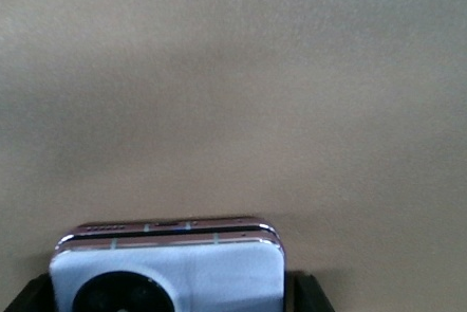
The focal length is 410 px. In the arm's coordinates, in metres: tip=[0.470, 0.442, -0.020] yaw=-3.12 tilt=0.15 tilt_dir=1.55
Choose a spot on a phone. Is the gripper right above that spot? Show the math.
Phone: at (167, 303)
Where the gripper would land: (174, 283)
Gap right in the image ≈ 0.000 m
Gap up in the image ≈ 0.014 m, after correcting for the viewing angle (in raw pixels, the point is below the landing spot)
Image right, in the arm's axes = (cos(yaw), sin(yaw)) = (cos(-3.12), sin(-3.12)) = (-1.000, -0.022)
Image up, in the arm's axes = (-sin(yaw), cos(yaw)) = (0.022, -1.000)
Move = gap right × image right + gap up × image up = 0.000 × (-1.000, -0.022) + 0.014 × (0.022, -1.000) = (0.000, -0.014) m
Target = tip + move = (0.470, 0.442) + (0.000, -0.014) = (0.470, 0.428) m
Length of the move = √(0.000² + (-0.014)²) = 0.014 m
Lined up (within 0.02 m)? 0.014 < 0.02, so yes
